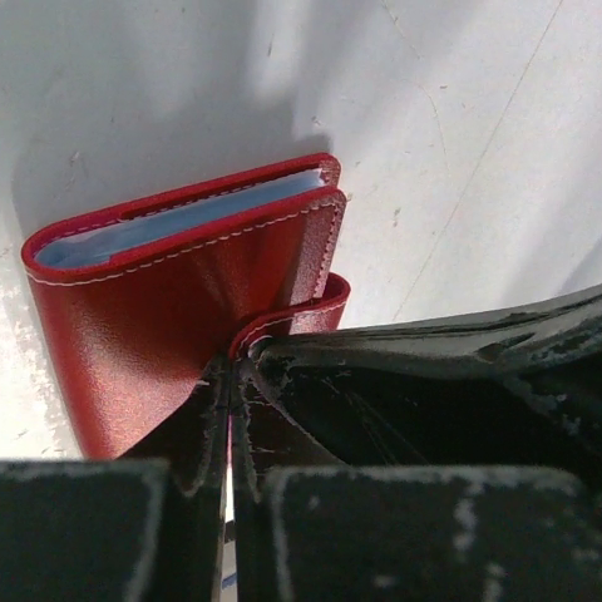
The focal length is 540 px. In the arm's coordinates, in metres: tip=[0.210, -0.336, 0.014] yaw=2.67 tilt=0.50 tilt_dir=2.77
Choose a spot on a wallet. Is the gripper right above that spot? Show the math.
Wallet: at (182, 275)
Going straight down, the gripper lands at: (206, 334)
Gap right in the image: about -0.009 m
Gap up in the image: about 0.038 m
Image right, in the arm's axes = (cos(yaw), sin(yaw)) = (cos(2.67), sin(2.67)) = (-0.891, 0.454)
Image up, in the arm's axes = (-sin(yaw), cos(yaw)) = (-0.454, -0.891)
Move = gap right * image right + gap up * image up = -0.009 * (-0.891, 0.454) + 0.038 * (-0.454, -0.891) = (-0.009, -0.038) m
New position = tip + move = (0.210, -0.336) + (-0.009, -0.038) = (0.201, -0.374) m
Distance to move = sqrt((-0.009)^2 + (-0.038)^2) = 0.039 m
Lined up (within 0.02 m)? 0.039 >= 0.02, so no
